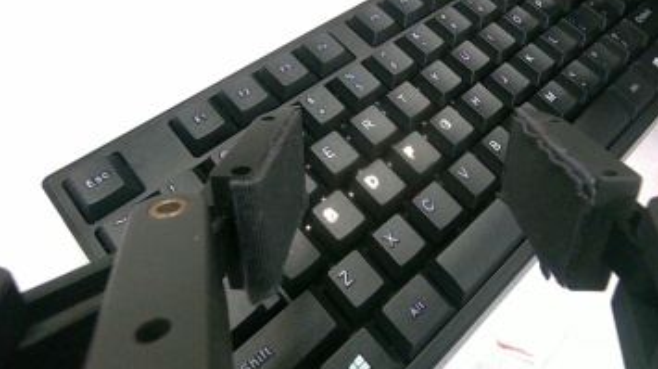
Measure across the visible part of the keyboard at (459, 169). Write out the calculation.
Physical span ~ 13.0 cm
Opposite edges: (367, 3), (519, 277)
Span in pixels = sqrt((519 - 367)**2 + (277 - 3)**2) = 313 px
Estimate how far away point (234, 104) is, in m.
0.147
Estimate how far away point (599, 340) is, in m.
0.142
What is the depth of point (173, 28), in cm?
18.8
